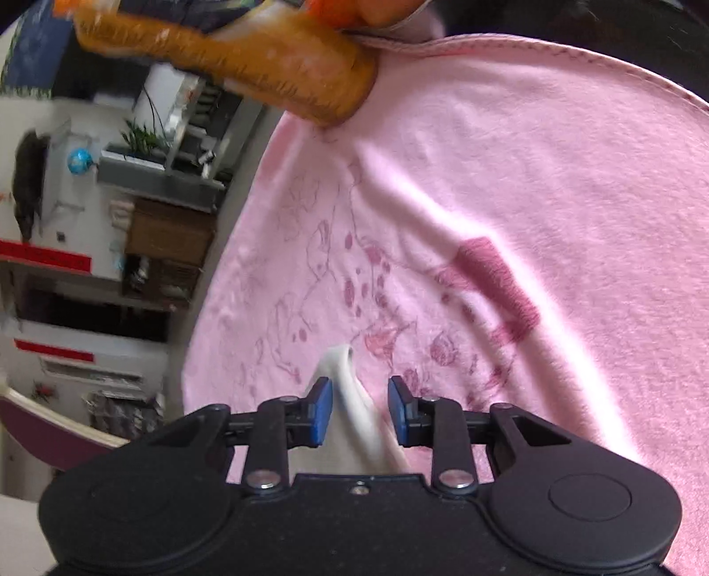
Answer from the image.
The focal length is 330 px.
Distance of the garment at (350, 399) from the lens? 6.2 inches
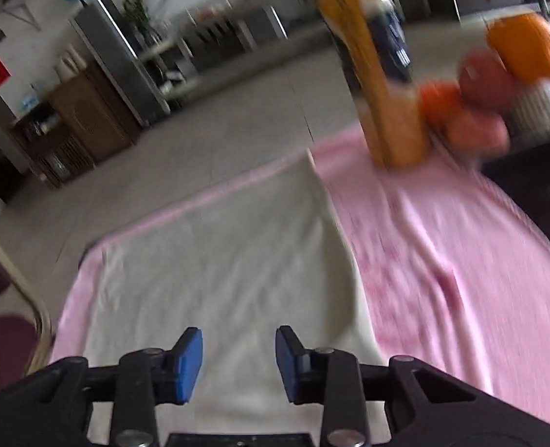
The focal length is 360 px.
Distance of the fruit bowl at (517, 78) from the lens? 14.4 inches
